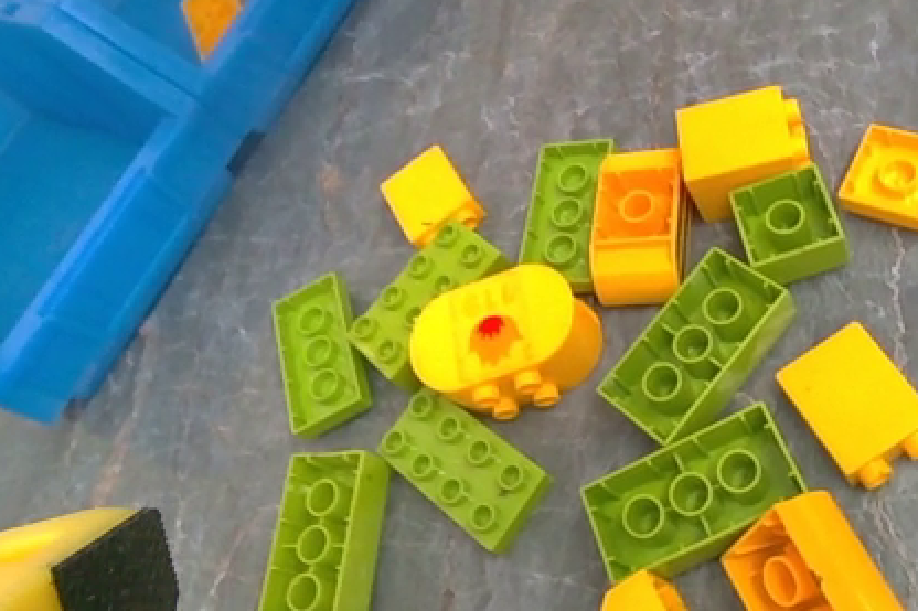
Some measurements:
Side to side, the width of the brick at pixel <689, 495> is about 0.035 metres.
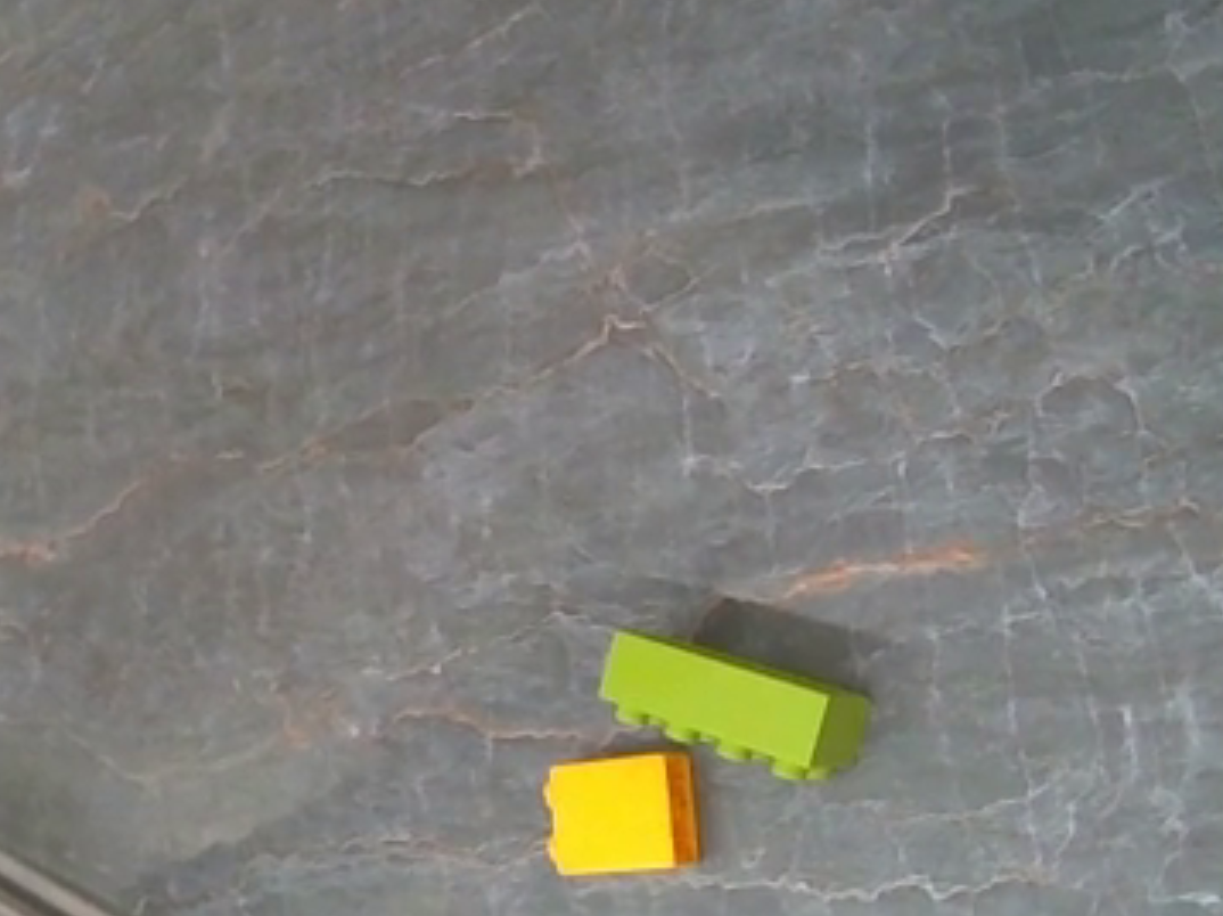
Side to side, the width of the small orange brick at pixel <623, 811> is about 0.042 metres.
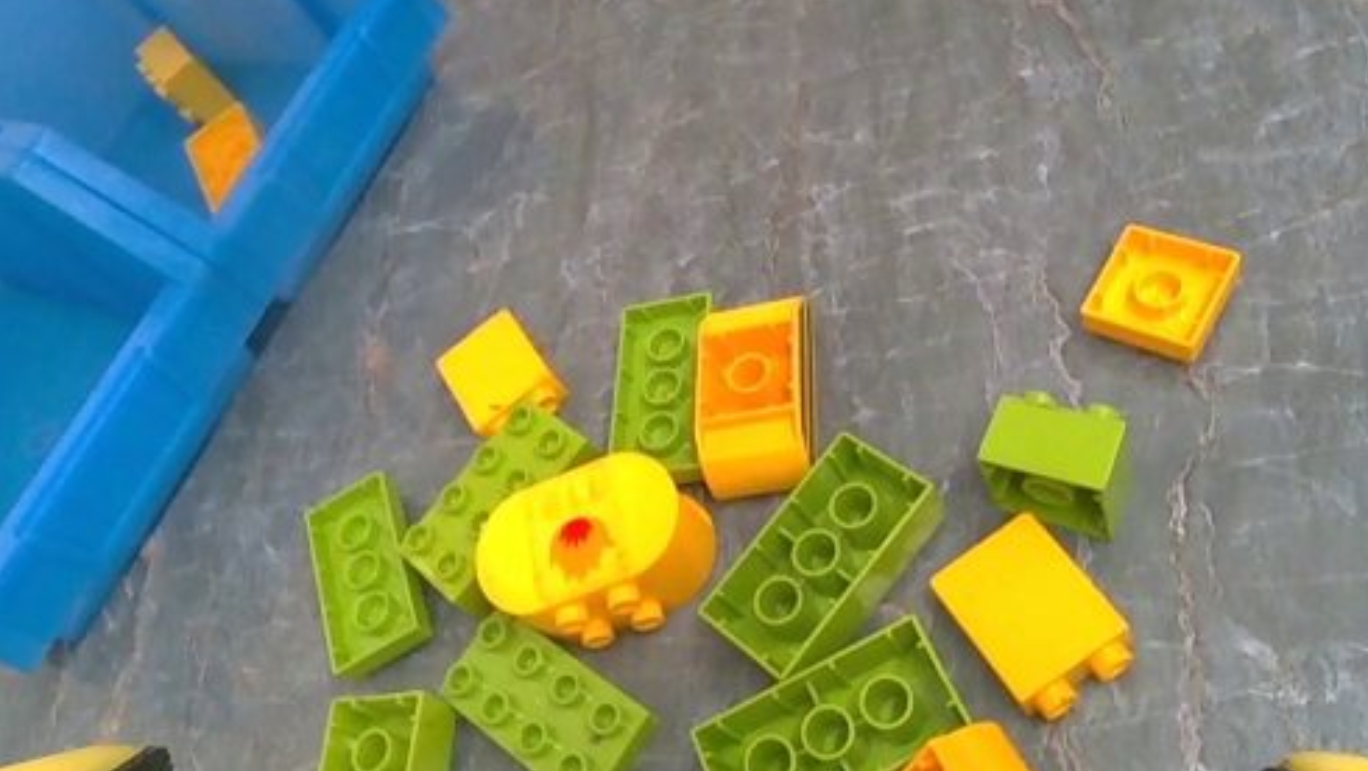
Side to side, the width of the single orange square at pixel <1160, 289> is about 0.034 metres.
